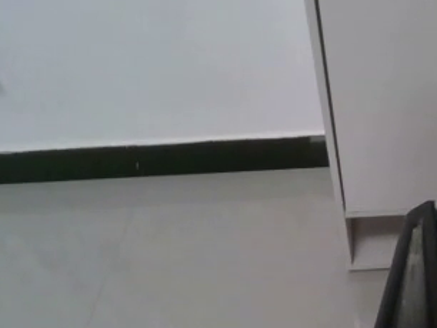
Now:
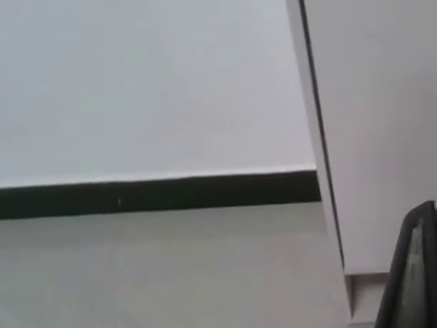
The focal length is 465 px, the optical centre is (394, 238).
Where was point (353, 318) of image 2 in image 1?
[354, 264]
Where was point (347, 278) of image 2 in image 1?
[348, 222]
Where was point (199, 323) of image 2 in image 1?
[214, 271]
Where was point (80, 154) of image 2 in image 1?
[105, 120]
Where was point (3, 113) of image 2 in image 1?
[37, 80]
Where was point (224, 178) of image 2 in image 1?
[236, 143]
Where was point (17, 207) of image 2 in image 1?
[45, 170]
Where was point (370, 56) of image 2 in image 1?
[369, 6]
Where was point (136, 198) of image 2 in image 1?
[154, 162]
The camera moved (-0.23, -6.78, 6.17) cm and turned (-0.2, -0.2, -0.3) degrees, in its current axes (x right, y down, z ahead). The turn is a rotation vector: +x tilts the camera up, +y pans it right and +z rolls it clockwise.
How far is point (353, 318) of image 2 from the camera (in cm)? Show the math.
Match in image 1: (354, 264)
Lens distortion: small
Corrected for the turn = (354, 264) rotated by (0.2, 0.2, 0.3) degrees = (356, 262)
Shift in y = 262 - 318 = -56 px
Pixels from centre = 262 - 238 = 24 px
Depth = (focal length * move down - pixels from centre * move ahead) / shift = (465 * (-6.78) - 24 * 6.17) / (-56) = (-3152.7 - 148.08) / (-56) = -3300.78 / (-56) = 58.9 cm
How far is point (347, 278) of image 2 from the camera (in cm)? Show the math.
Match in image 1: (348, 222)
Lens distortion: small
Corrected for the turn = (348, 222) rotated by (0.2, 0.2, 0.3) degrees = (350, 220)
Shift in y = 220 - 278 = -58 px
Pixels from centre = 220 - 238 = -18 px
Depth = (focal length * move down - pixels from centre * move ahead) / shift = (465 * (-6.78) - (-18) * 6.17) / (-58) = (-3152.7 - (-111.06)) / (-58) = -3041.64 / (-58) = 52.4 cm
